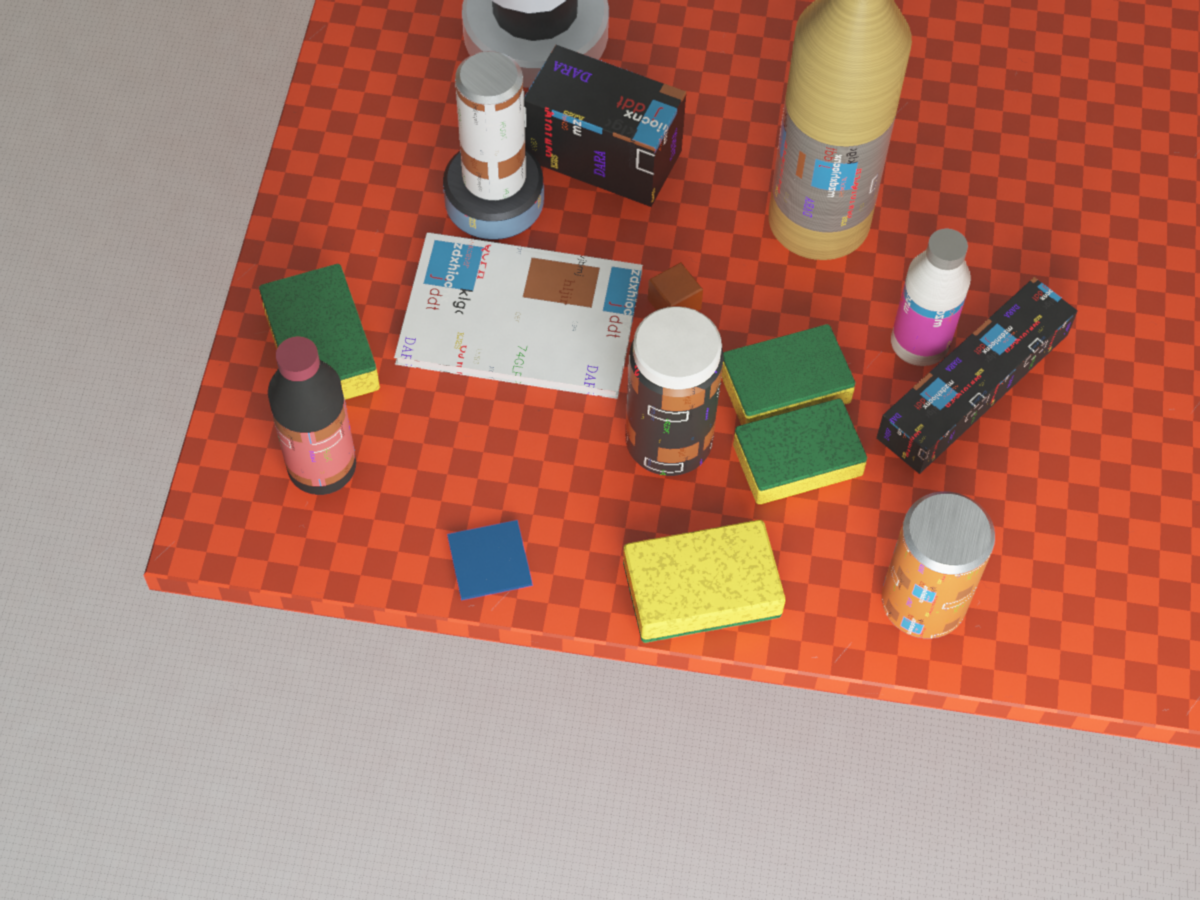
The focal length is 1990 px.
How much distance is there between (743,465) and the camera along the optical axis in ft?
5.170

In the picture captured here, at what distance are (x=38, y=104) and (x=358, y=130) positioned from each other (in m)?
1.181

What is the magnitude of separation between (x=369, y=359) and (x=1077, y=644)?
594mm

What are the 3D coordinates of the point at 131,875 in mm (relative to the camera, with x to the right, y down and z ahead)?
(-525, 477, 2232)

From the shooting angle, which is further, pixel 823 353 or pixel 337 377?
pixel 823 353

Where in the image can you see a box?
(604, 125)

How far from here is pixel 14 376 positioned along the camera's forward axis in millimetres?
2546

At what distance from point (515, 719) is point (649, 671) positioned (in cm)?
16.9

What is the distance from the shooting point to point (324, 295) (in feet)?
5.301

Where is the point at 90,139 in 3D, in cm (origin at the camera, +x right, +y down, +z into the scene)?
(-70.0, -42.6, 273.2)

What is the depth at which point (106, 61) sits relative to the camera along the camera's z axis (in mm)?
2799

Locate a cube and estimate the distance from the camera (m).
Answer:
(675,289), 1.628 m

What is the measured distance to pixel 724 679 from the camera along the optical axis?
7.732 ft

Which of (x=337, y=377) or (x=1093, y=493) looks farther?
(x=1093, y=493)

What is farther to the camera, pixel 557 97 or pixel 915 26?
pixel 915 26

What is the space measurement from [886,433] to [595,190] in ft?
1.118

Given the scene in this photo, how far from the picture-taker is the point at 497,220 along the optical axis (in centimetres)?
166.1

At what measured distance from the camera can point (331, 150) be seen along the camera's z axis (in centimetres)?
173.2

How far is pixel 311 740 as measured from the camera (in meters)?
2.312
